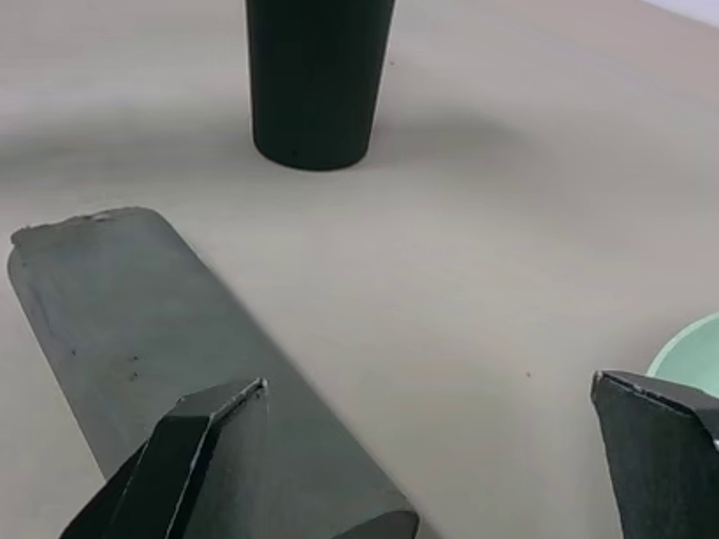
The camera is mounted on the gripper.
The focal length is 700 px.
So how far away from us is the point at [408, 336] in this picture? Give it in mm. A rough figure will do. I'd estimate 240 mm.
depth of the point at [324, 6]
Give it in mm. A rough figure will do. 285 mm from the camera.
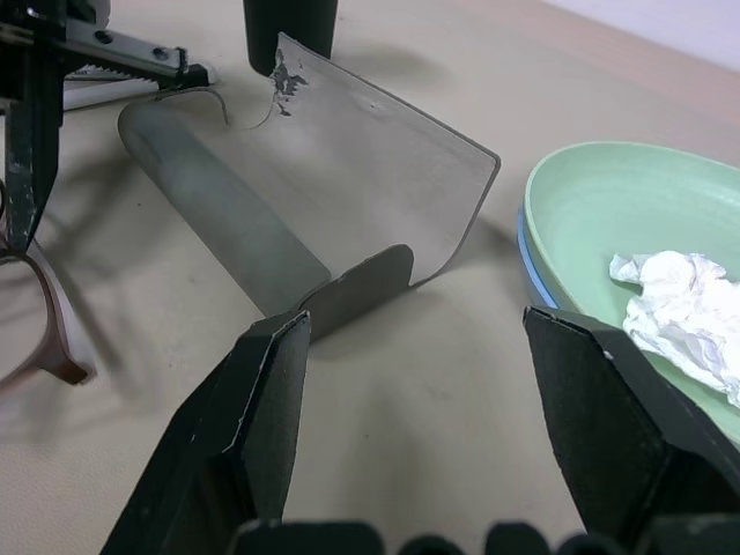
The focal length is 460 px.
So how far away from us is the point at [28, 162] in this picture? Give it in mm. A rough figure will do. I'd estimate 160 mm.
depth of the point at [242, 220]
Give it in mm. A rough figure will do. 172 mm from the camera.
